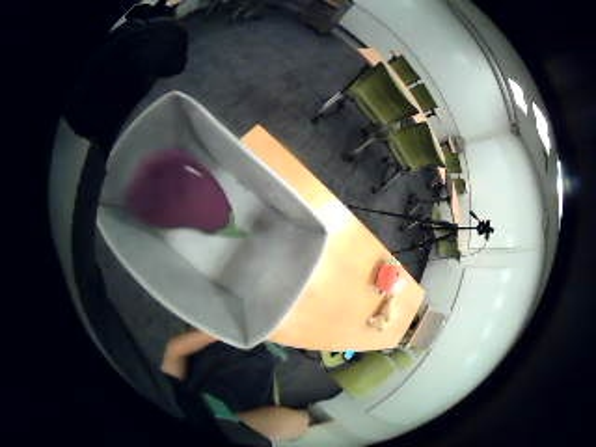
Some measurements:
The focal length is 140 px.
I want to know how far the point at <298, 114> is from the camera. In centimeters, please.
120.9 cm
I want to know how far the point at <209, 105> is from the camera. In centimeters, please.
85.0 cm
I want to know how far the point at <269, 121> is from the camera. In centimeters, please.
108.1 cm
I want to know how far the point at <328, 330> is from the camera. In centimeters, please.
40.4 cm
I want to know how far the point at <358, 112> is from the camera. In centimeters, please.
159.8 cm
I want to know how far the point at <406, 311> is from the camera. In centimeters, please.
64.4 cm
